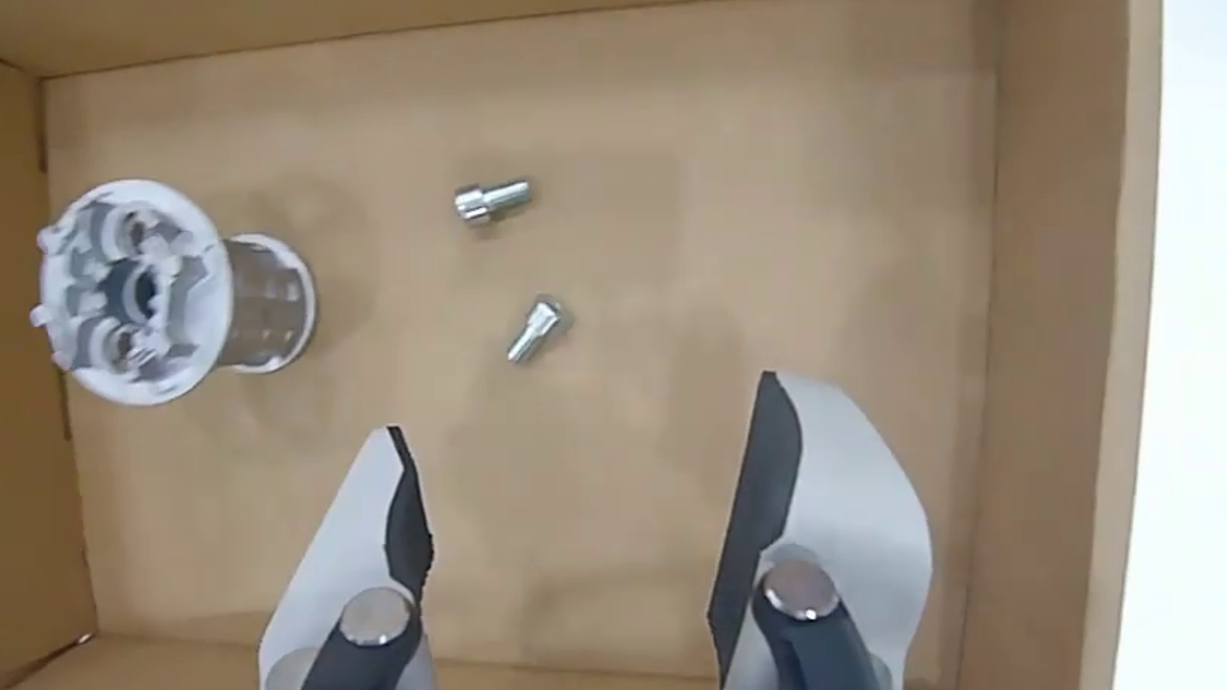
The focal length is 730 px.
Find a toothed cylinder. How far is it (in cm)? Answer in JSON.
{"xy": [168, 308], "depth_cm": 18.6}
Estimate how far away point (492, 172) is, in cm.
23.2
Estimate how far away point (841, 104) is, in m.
0.21
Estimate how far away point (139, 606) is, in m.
0.26
